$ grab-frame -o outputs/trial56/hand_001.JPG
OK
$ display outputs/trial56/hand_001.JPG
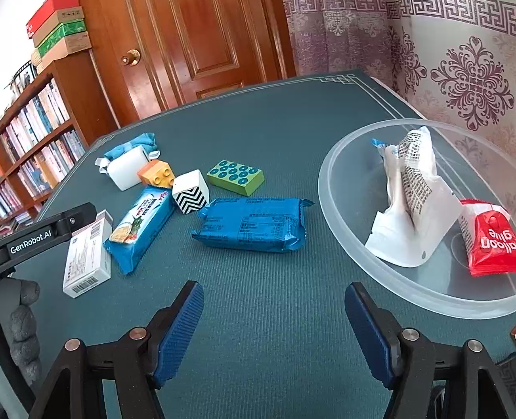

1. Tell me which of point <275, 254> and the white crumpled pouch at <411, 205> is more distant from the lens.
point <275, 254>
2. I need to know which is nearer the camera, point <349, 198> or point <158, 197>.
point <349, 198>
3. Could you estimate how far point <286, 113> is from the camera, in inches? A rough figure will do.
15
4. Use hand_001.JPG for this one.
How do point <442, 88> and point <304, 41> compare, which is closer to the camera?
point <442, 88>
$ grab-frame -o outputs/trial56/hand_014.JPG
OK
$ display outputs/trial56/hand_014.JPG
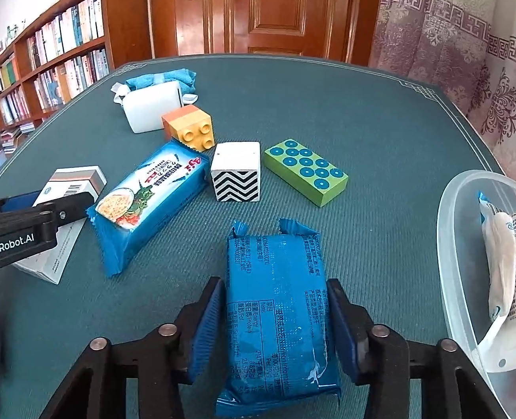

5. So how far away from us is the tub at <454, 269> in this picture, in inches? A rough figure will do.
4
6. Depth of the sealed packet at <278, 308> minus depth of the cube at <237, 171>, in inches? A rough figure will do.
-2
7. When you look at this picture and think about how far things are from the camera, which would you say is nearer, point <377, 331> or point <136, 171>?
point <377, 331>
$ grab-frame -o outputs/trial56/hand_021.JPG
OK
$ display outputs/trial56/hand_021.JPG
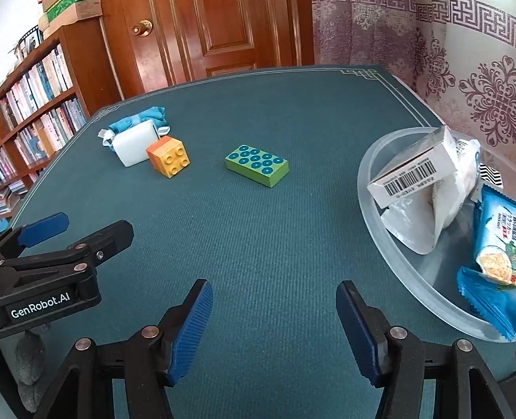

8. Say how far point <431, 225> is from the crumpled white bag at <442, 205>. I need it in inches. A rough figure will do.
1
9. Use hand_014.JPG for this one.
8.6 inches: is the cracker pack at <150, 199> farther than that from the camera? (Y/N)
N
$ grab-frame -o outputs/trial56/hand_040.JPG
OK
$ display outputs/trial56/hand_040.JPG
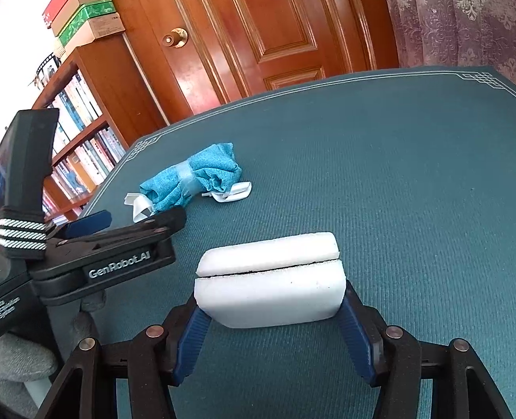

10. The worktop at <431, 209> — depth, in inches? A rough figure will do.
5
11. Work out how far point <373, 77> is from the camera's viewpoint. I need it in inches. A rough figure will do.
12
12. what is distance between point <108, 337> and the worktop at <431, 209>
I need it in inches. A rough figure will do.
10
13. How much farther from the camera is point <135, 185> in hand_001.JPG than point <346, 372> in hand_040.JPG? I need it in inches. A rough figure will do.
9
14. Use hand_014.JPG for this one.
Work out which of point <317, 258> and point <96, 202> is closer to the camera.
point <317, 258>
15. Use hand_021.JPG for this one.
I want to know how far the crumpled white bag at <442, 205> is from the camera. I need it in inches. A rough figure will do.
5
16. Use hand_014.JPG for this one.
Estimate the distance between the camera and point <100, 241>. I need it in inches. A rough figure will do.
5
